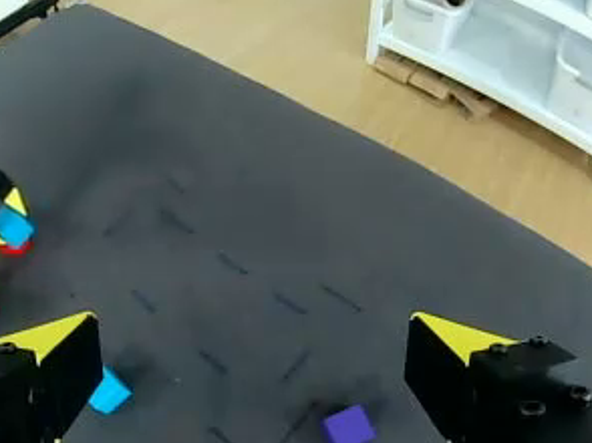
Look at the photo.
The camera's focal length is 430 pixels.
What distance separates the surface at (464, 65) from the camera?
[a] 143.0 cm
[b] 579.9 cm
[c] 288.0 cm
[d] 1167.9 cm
a

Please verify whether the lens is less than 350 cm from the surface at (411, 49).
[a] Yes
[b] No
a

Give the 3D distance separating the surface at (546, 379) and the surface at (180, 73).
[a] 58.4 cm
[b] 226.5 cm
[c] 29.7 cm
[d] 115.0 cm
a

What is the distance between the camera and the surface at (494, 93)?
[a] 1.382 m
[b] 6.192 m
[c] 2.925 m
a

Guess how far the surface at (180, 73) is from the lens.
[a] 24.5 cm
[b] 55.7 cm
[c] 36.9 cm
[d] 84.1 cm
b

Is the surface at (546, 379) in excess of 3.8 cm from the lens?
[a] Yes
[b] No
a

